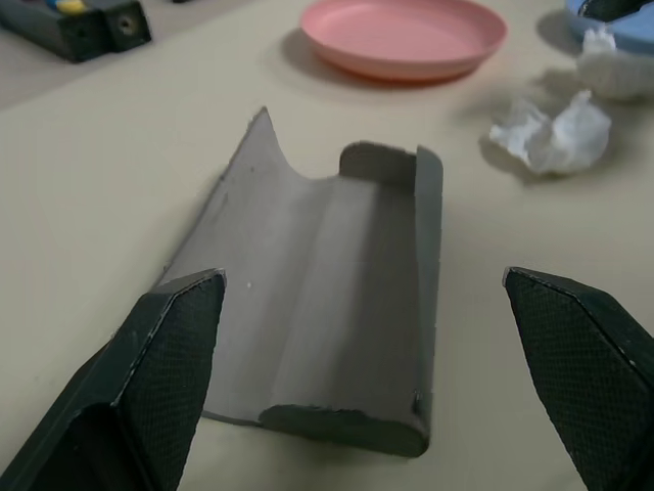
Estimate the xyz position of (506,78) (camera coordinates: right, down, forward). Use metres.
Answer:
(0.152, -0.145, 0.338)

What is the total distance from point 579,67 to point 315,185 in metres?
0.244

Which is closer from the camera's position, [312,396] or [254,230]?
[312,396]

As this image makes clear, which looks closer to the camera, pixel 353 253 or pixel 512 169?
pixel 353 253

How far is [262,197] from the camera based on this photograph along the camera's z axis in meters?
0.218

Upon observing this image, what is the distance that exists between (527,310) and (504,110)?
254 mm

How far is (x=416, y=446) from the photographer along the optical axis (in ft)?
0.423

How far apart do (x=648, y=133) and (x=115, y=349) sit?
346 mm

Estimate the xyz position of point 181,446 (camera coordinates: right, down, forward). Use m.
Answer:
(-0.026, 0.035, 0.071)

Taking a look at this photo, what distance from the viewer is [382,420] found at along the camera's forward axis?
12.4cm

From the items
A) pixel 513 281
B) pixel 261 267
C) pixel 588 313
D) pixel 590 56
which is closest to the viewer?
pixel 588 313

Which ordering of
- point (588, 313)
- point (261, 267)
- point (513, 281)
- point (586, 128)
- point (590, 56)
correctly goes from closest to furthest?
point (588, 313)
point (513, 281)
point (261, 267)
point (586, 128)
point (590, 56)

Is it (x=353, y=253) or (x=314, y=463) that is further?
(x=353, y=253)

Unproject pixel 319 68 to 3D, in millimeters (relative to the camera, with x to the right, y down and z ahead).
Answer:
(-7, -160, 355)

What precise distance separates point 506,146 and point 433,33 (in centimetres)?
20.5

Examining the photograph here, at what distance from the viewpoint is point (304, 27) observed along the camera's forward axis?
0.378m

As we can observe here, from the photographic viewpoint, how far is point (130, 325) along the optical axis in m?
0.067

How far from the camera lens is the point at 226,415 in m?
0.149

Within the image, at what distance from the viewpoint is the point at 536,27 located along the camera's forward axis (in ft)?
1.360

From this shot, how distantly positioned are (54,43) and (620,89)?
19.64 inches

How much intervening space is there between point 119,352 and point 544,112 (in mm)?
327

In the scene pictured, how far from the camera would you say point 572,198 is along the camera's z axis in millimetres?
231

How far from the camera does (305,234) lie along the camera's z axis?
21.3cm
